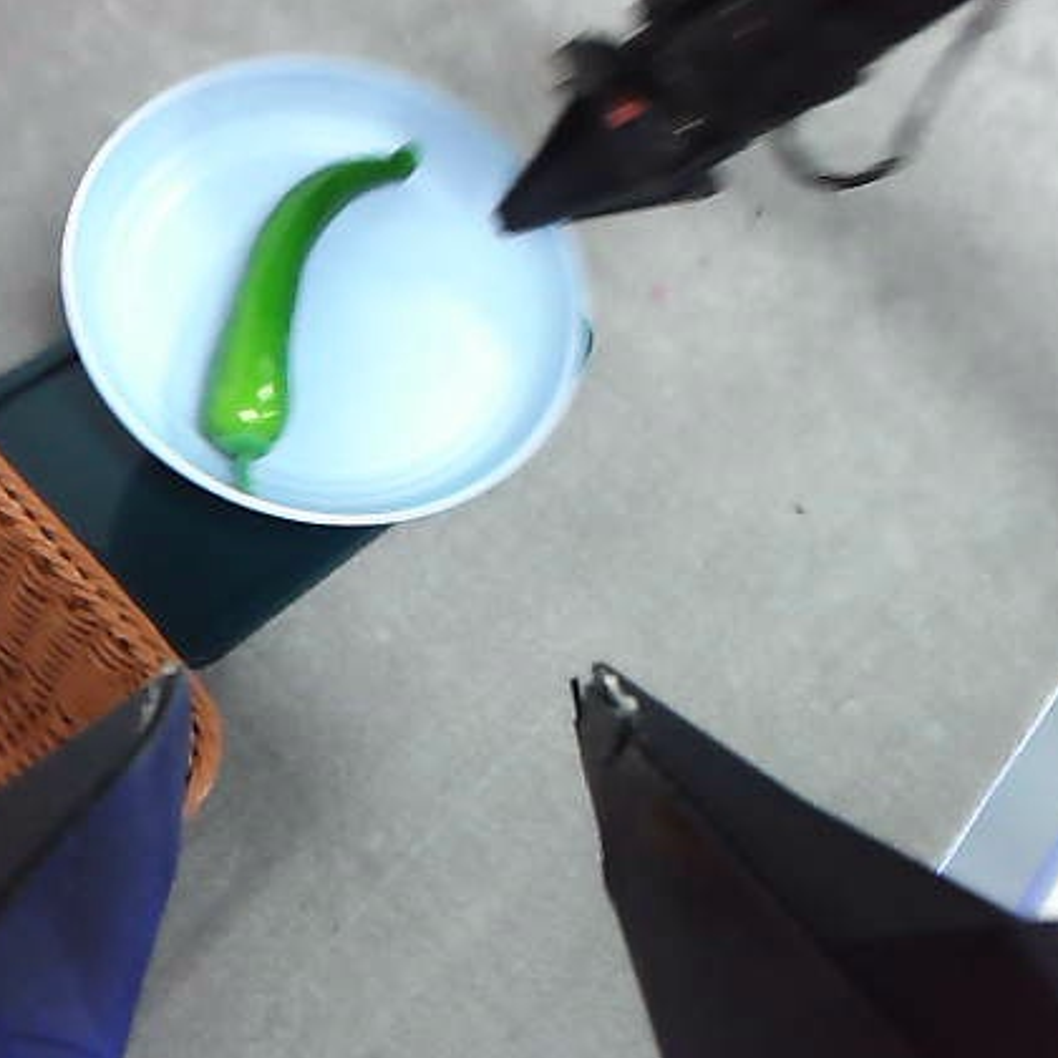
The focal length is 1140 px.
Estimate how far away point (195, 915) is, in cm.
40.7
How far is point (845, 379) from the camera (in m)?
0.571
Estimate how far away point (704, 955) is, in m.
0.096
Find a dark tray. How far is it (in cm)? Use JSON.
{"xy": [210, 568], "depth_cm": 47.2}
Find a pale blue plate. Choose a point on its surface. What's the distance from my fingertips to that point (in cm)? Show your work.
Where the fingertips would meet: at (388, 706), depth ≈ 13.3 cm
Pale blue plate: at (439, 328), depth ≈ 53.7 cm
Ahead = object depth − fingertip depth = 53.7 − 13.3 = 40.4 cm
Right of the fingertips ≈ 2.4 cm
Down from the fingertips ≈ -9.6 cm
Straight-line distance = √(ahead² + right² + down²) = √(40.4² + 2.4² + (-9.6)²) = 41.6 cm
